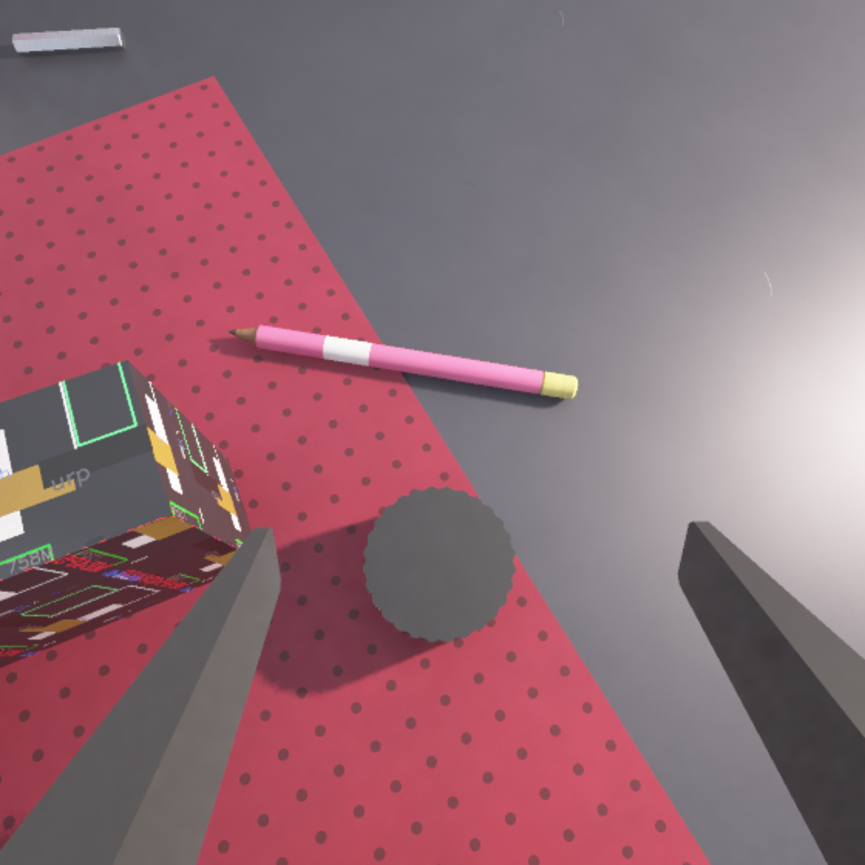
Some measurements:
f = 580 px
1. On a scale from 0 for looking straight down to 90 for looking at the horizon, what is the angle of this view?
20°
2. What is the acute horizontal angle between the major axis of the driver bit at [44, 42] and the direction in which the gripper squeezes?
7°
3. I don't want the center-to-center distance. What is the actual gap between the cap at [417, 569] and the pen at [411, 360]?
0.049 metres
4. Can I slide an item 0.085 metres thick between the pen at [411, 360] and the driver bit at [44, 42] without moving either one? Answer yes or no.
yes
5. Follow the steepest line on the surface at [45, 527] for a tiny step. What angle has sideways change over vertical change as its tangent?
90°
